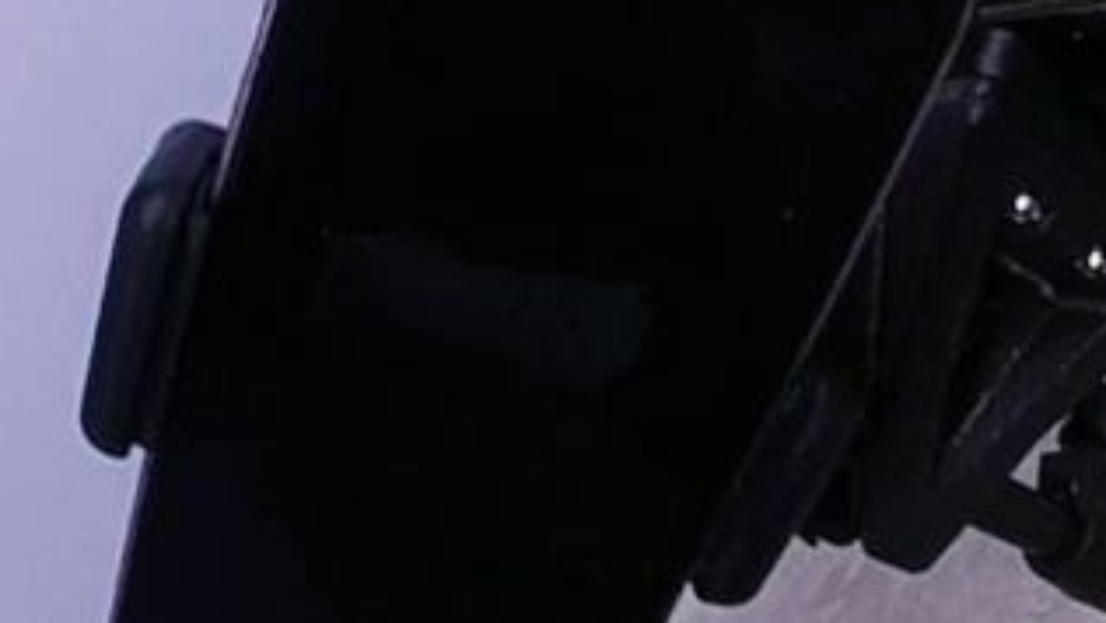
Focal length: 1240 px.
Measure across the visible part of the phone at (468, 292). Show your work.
True span ≈ 6.6 cm
Edge pixels: (211, 198), (776, 405)
Span in pixels = √((776 − 211)² + (405 − 198)²) = 602 px
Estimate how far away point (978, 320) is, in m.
0.21
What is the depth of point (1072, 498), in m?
0.23
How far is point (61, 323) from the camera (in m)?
0.59
